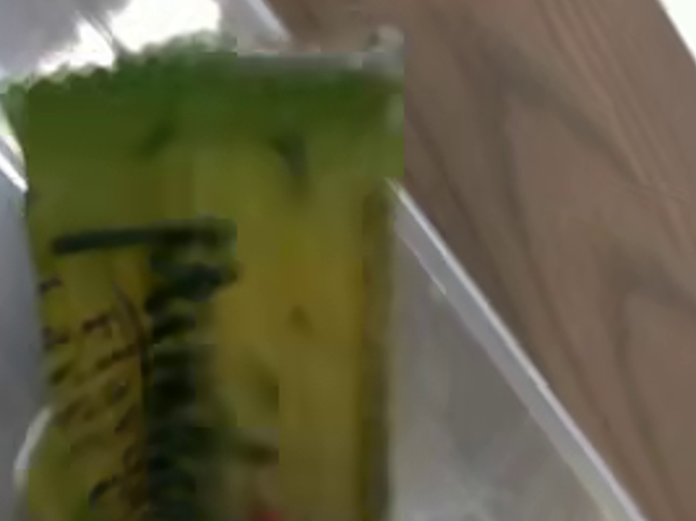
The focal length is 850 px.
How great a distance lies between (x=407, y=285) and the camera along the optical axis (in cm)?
26.0

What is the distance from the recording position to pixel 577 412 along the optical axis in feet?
0.96

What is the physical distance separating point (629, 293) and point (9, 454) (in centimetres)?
22.2

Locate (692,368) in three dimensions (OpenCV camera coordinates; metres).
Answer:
(0.122, 0.040, 0.329)

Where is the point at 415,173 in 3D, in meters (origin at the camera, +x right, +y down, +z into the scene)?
(0.019, -0.026, 0.269)

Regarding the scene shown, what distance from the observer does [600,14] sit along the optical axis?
0.33 metres

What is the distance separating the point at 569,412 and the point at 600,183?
8.2cm

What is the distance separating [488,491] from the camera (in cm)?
26.6

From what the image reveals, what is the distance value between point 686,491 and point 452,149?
15.1 centimetres

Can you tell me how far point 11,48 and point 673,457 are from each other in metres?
0.26

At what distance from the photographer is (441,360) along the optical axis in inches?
10.37

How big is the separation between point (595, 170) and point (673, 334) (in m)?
0.07

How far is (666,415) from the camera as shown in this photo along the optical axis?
0.32 metres

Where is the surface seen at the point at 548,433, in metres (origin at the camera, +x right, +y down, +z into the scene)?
(0.063, 0.056, 0.284)

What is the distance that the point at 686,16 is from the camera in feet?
1.15

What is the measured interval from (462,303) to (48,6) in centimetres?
14.9

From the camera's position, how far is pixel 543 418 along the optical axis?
284 millimetres

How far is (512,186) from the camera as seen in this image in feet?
0.96
